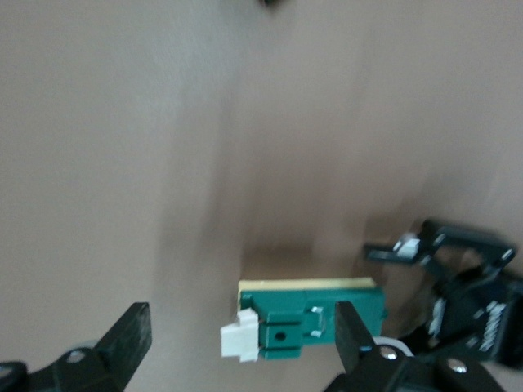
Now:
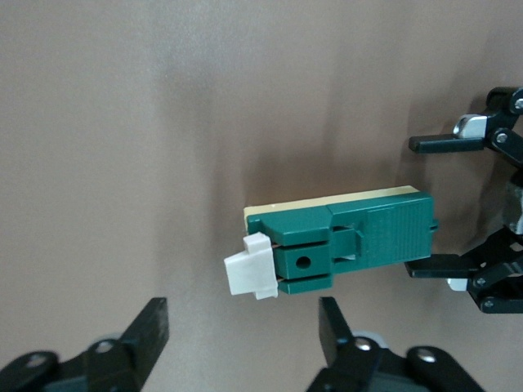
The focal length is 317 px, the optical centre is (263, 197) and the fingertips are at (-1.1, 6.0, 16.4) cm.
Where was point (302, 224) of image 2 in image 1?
[283, 306]
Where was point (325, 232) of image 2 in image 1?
[300, 315]
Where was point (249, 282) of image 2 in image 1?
[237, 347]
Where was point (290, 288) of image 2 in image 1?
[267, 355]
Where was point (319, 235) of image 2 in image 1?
[294, 317]
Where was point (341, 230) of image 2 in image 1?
[312, 312]
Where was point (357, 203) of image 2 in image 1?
[326, 292]
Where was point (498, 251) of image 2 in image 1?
[420, 344]
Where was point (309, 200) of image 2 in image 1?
[291, 281]
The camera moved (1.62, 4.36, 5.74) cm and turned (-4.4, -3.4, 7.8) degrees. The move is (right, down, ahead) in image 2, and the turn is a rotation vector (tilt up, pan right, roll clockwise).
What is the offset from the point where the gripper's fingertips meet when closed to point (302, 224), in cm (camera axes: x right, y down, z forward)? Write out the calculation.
Same point in image 1: (283, 306)
Lens distortion: small
With the camera's turn undone = (283, 306) rotated by (4.4, 3.4, -7.8) degrees = (314, 275)
Shift in y = 275 − 224 = 51 px
Pixels from centre = 275 − 197 = 78 px
Depth = (focal length × move down − pixels from centre × move ahead) ÷ shift = (317 × 4.36 − 78 × 5.74) ÷ 51 = (1382.12 − 447.72) ÷ 51 = 934.4 ÷ 51 = 18.3 cm
Right of the camera = (x − centre x) × depth ÷ focal length = (302 − 263) × 18.3 ÷ 317 = 2.3 cm
Down from the camera = (y − centre y) × depth ÷ focal length = (224 − 197) × 18.3 ÷ 317 = 1.6 cm
From the fingertips = (right, down, depth) − fingertips = (2.3, 1.6, 18.3) − (-1.1, 6.0, 16.4) = (3.4, -4.4, 1.9) cm
Between the fingers? no
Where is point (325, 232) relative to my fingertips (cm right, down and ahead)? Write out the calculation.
Same point in image 1: (300, 315)
Lens distortion: small
With the camera's turn undone = (300, 315) rotated by (4.4, 3.4, -7.8) degrees = (332, 282)
Shift in y = 282 − 232 = 50 px
Pixels from centre = 282 − 197 = 85 px
Depth = (focal length × move down − pixels from centre × move ahead) ÷ shift = (317 × 4.36 − 85 × 5.74) ÷ 50 = (1382.12 − 487.9) ÷ 50 = 894.22 ÷ 50 = 17.9 cm
Right of the camera = (x − centre x) × depth ÷ focal length = (325 − 263) × 17.9 ÷ 317 = 3.5 cm
Down from the camera = (y − centre y) × depth ÷ focal length = (232 − 197) × 17.9 ÷ 317 = 2.0 cm
From the fingertips = (right, down, depth) − fingertips = (3.5, 2.0, 17.9) − (-1.1, 6.0, 16.4) = (4.6, -4.0, 1.5) cm
Between the fingers? no
